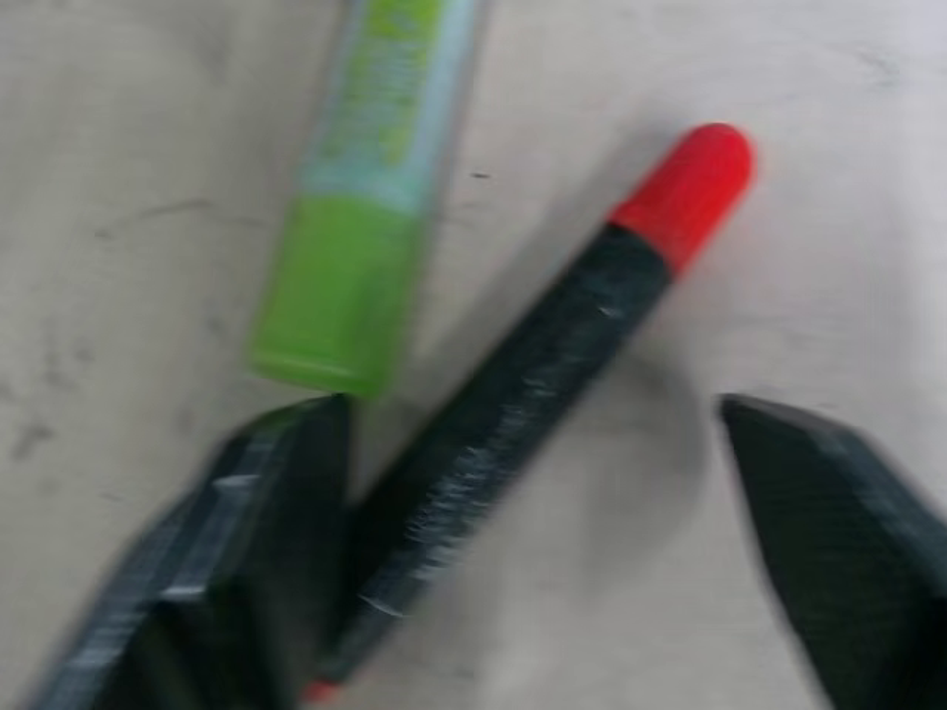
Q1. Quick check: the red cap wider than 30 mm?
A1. No

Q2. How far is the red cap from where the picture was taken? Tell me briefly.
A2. Somewhere near 105 mm.

